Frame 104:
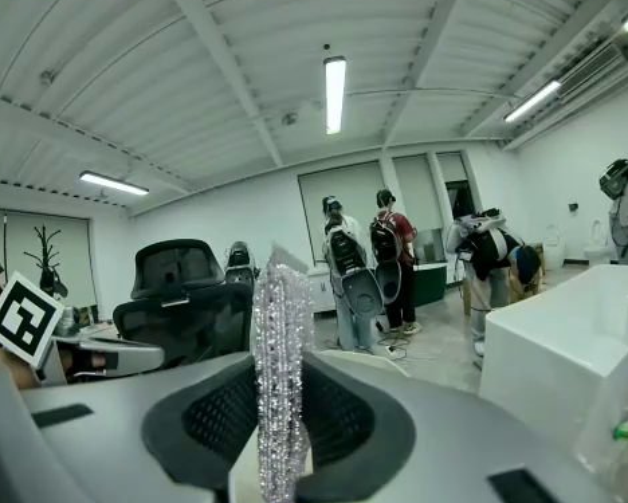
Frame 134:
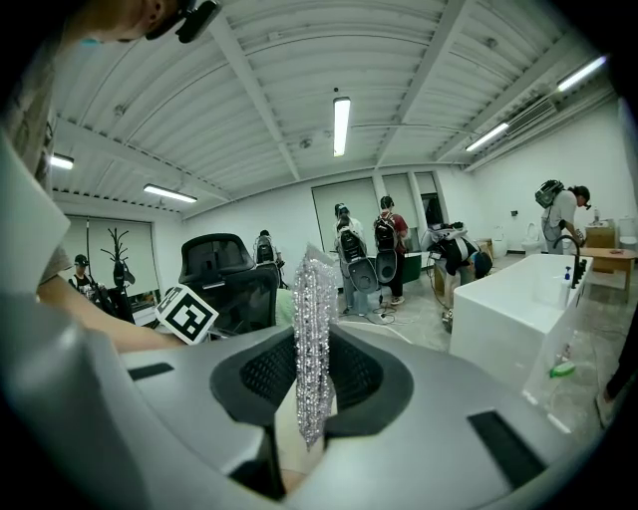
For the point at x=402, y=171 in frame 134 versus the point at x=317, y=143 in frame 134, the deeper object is the point at x=402, y=171 in frame 134.
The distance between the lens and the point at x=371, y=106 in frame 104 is 247 centimeters.
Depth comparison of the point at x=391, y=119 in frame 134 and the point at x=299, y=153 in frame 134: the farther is the point at x=299, y=153 in frame 134.
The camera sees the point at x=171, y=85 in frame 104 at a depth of 130 centimeters.
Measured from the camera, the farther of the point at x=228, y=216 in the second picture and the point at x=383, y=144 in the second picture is the point at x=228, y=216 in the second picture.
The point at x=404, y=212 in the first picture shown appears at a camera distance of 347 centimeters.
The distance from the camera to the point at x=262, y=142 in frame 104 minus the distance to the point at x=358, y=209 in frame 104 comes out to -78 centimeters.
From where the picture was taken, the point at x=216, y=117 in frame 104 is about 199 centimeters away.
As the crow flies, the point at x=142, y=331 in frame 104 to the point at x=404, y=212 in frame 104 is 380 centimeters.
